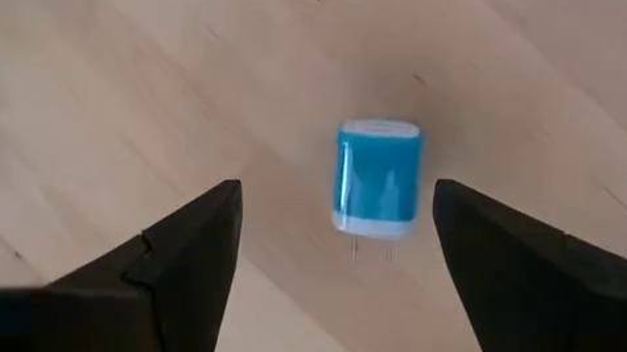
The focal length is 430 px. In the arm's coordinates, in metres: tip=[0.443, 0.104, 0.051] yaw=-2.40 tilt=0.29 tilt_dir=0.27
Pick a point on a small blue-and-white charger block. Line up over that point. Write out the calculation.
Small blue-and-white charger block: at (379, 178)
Where the gripper would land: (359, 164)
Gap right in the image ≈ 0.007 m
Gap up in the image ≈ -0.005 m
Image right, in the arm's axes = (cos(yaw), sin(yaw)) = (cos(-2.40), sin(-2.40)) = (-0.737, -0.675)
Image up, in the arm's axes = (-sin(yaw), cos(yaw)) = (0.675, -0.737)
Move = gap right × image right + gap up × image up = 0.007 × (-0.737, -0.675) + (-0.005) × (0.675, -0.737) = (-0.009, -0.001) m
New position = tip + move = (0.443, 0.104) + (-0.009, -0.001) = (0.434, 0.103) m
Distance to move = √((-0.009)² + (-0.001)²) = 0.009 m
Lined up already (within 0.02 m)? 0.009 < 0.02, so yes
